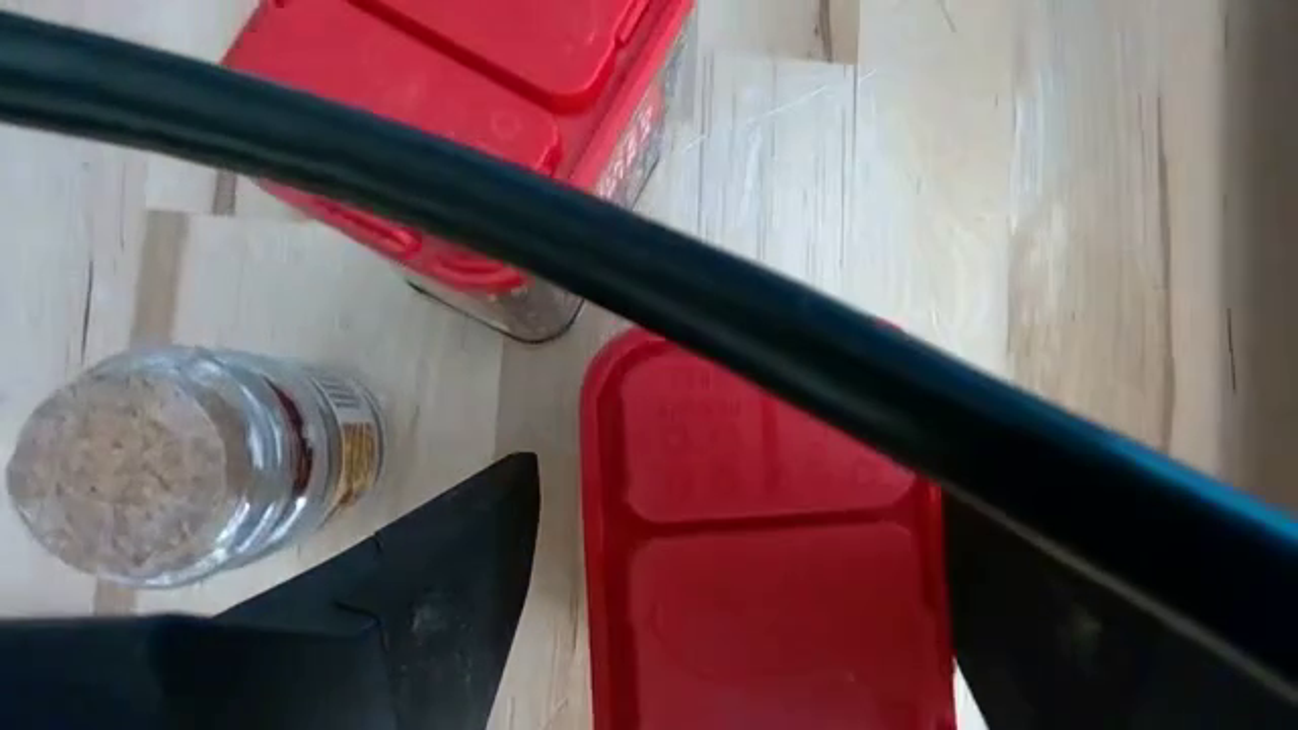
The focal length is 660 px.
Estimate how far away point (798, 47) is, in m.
0.17
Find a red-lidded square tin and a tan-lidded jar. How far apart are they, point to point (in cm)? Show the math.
Red-lidded square tin: at (538, 80), depth ~ 8.4 cm
Tan-lidded jar: at (195, 453), depth ~ 10.0 cm
Offset across the image ~ 7.5 cm
Depth offset = 10.0 - 8.4 = 1.6 cm
Straight-line distance = sqrt(offset across the image**2 + depth offset**2) = sqrt(7.5**2 + 1.6**2) = 7.7 cm
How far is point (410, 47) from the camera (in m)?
0.08
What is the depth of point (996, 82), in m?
0.18
